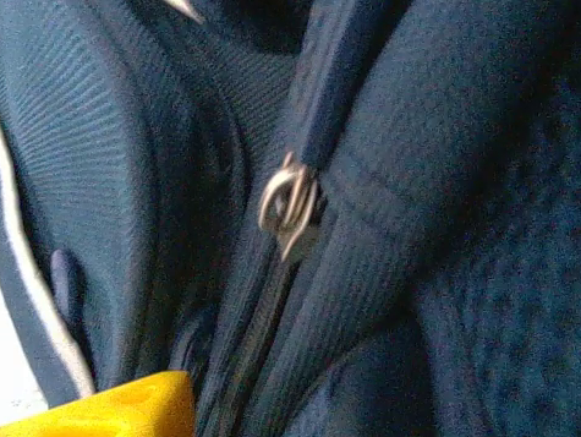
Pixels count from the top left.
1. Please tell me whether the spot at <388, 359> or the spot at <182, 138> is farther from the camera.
the spot at <182, 138>
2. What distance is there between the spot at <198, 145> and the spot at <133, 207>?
23 millimeters
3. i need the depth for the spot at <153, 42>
125 millimeters
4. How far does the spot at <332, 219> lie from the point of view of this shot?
91 millimeters
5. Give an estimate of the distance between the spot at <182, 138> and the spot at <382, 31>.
61 millimeters
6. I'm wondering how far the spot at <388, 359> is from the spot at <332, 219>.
27 millimeters
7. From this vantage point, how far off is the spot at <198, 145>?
124 millimeters
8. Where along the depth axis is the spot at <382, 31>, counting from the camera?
82 millimeters
